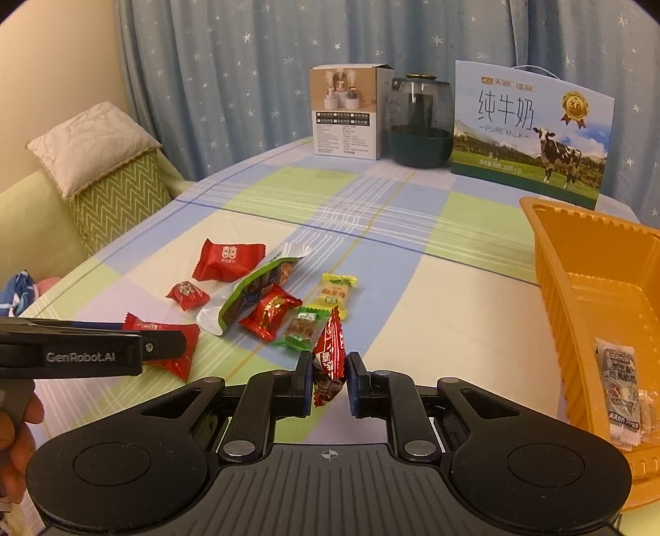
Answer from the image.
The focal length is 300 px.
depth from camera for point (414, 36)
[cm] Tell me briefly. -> 54.7 centimetres, roughly.
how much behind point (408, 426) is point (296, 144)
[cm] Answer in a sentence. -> Point (296, 144) is 61.5 centimetres farther back.
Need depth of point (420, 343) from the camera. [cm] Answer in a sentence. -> Point (420, 343) sits about 22.0 centimetres away.
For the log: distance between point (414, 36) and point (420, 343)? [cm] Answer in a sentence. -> My estimate is 73.9 centimetres.
